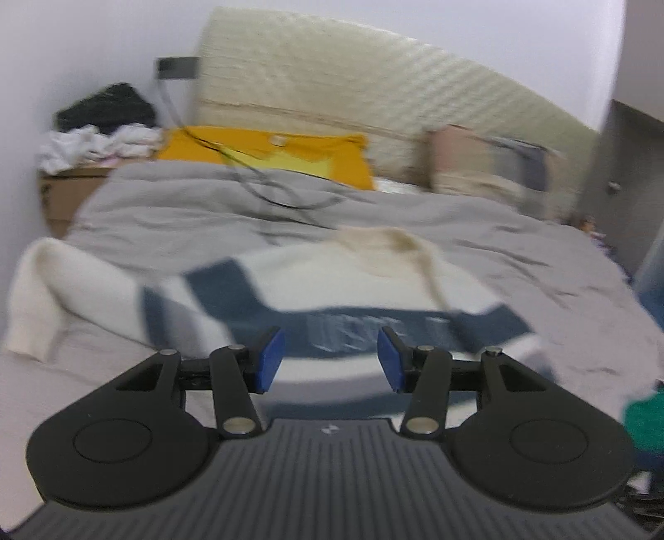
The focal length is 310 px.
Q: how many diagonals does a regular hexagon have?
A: 9 diagonals
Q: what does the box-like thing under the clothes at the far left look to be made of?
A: It looks like brown cardboard or wood, though it's too blurry to say which.
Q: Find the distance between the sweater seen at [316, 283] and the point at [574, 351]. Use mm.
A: 548mm
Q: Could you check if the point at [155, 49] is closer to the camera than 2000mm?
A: yes
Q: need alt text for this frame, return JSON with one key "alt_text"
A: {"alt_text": "Wrist camera view of an open black gripper with blue fingertips facing a striped garment laid out on a bed with grey bedding."}
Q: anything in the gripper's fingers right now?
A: No, the fingers are open with nothing held between them.
